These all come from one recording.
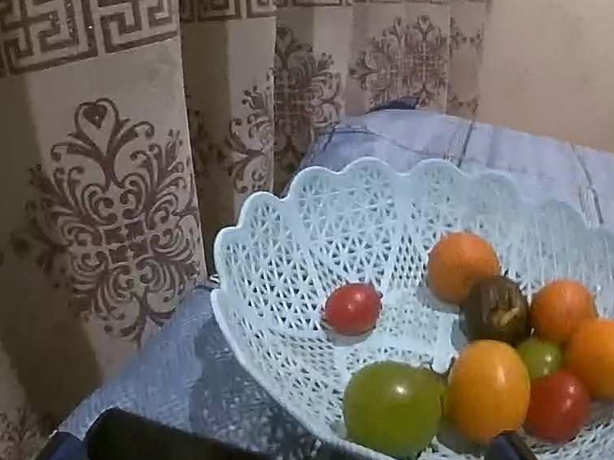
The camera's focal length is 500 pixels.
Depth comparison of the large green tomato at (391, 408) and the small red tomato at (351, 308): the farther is the small red tomato.
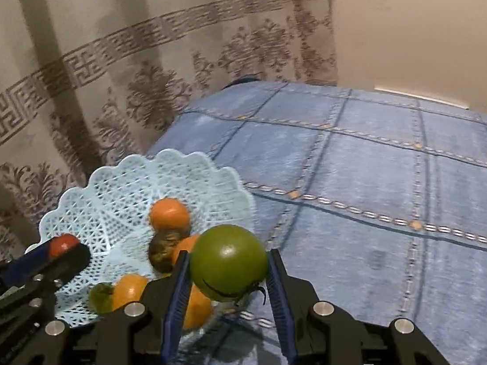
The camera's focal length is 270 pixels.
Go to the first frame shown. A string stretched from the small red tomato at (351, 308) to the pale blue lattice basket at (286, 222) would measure 6 centimeters.
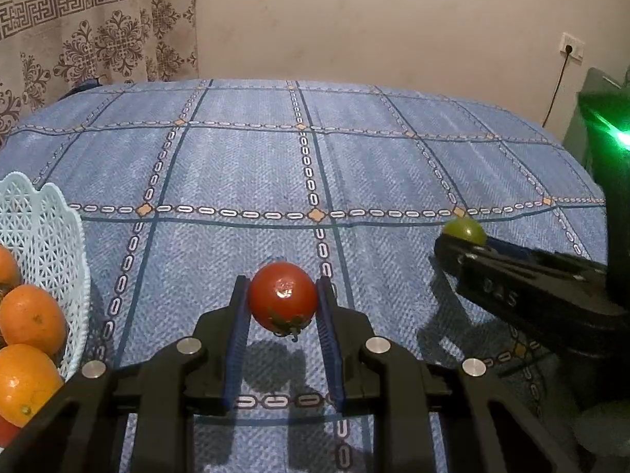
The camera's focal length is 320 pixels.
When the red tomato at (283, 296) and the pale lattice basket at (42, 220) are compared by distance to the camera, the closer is the red tomato.
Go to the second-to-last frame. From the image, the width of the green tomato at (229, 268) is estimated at 3 centimeters.
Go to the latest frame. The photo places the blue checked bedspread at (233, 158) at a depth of 27 centimeters.
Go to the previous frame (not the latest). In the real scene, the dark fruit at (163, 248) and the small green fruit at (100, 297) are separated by 7 centimeters, point to point.
